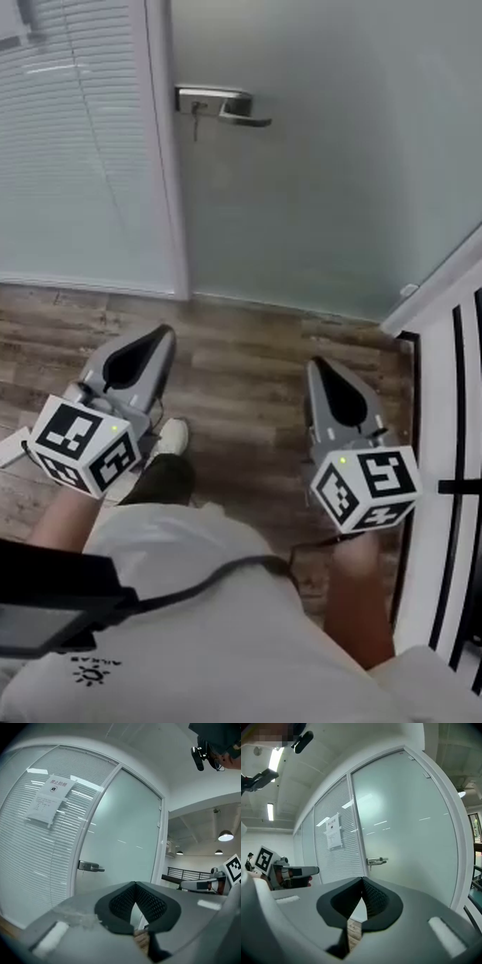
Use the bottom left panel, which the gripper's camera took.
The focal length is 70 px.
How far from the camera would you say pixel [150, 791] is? About 94.3 centimetres from the camera.
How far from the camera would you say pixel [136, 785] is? About 83.3 centimetres from the camera.
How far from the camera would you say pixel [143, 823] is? About 84.7 centimetres from the camera.
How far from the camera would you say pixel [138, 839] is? About 80.3 centimetres from the camera.
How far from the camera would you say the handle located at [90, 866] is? About 57.0 centimetres from the camera.
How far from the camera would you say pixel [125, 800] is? About 75.5 centimetres from the camera.
